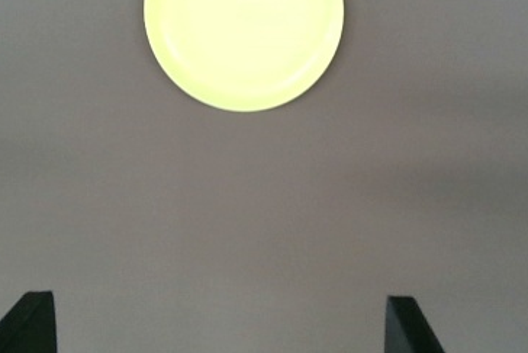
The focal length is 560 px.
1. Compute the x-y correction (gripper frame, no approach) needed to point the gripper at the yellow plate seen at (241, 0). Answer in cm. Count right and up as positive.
(-0.6, 11.5)
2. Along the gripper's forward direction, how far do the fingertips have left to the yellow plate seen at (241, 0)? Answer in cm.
38.6
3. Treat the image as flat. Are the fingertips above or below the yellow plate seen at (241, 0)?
below
